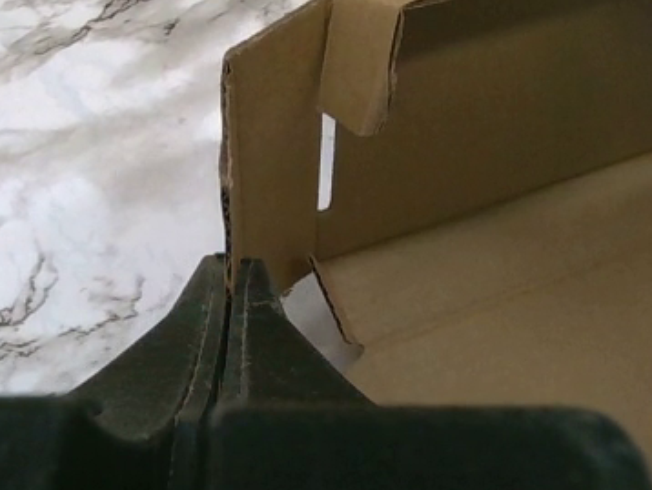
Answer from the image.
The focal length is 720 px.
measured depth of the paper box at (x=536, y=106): 17 centimeters
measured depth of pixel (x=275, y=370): 9 centimeters
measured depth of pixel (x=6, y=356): 20 centimeters
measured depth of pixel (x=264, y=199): 15 centimeters
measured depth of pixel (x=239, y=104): 13 centimeters
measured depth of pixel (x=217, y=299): 12 centimeters
